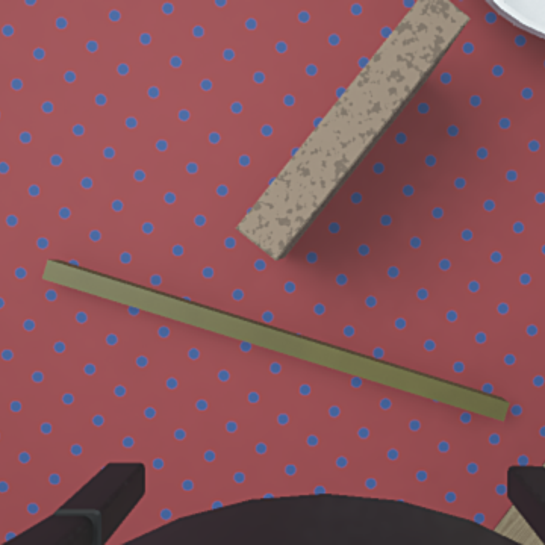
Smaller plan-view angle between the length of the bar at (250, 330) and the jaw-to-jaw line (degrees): 17
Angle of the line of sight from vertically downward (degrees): 4
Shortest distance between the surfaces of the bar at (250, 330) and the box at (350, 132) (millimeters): 39
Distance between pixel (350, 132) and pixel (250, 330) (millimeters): 134
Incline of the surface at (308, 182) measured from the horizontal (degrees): 0
